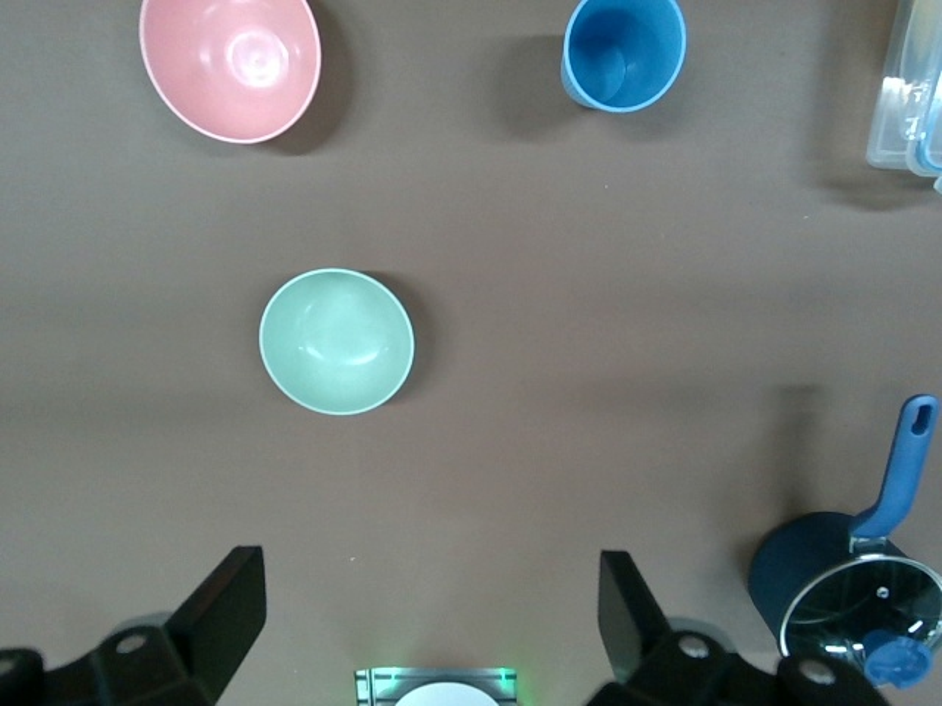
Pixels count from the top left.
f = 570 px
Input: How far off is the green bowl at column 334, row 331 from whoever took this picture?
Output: Close to 21.9 inches.
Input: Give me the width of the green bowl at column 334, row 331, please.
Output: Somewhere near 5.5 inches.
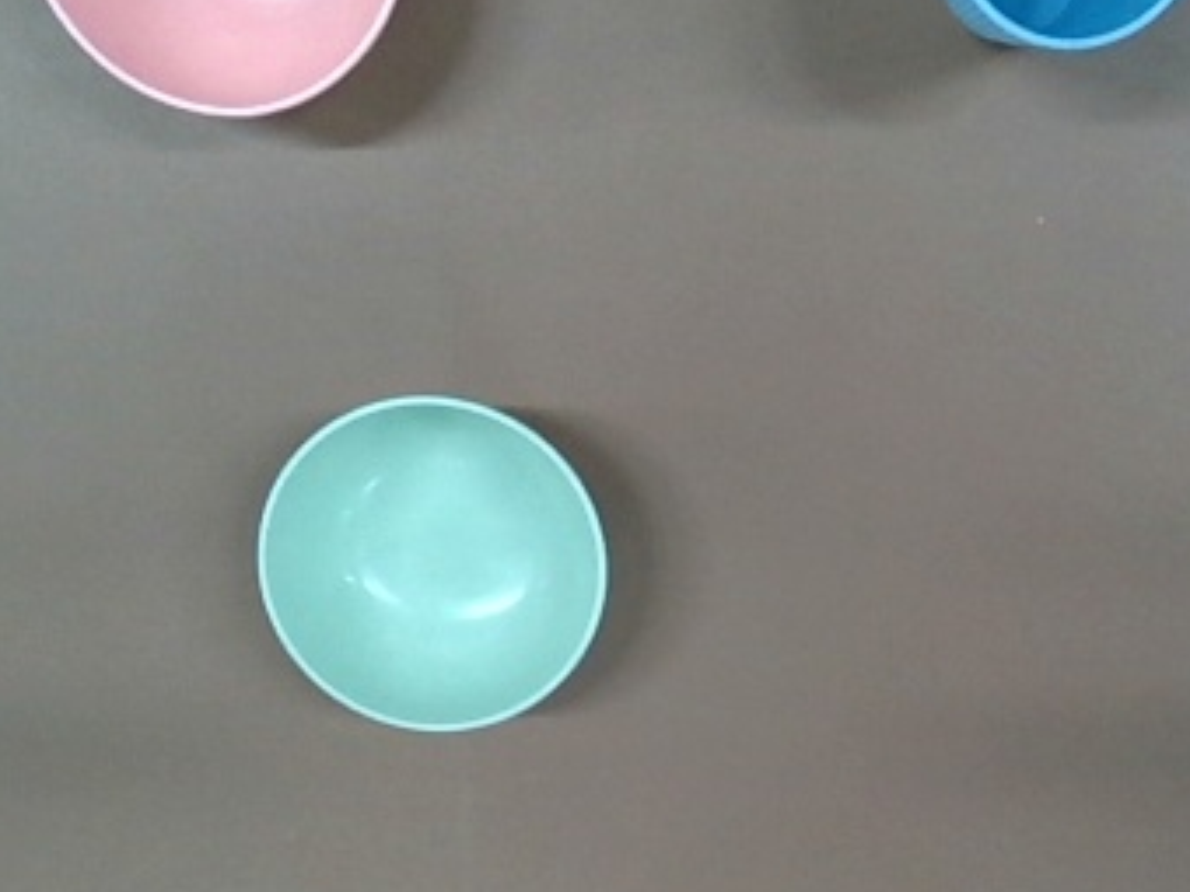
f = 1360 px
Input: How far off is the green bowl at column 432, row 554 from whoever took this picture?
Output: Close to 23.1 inches.
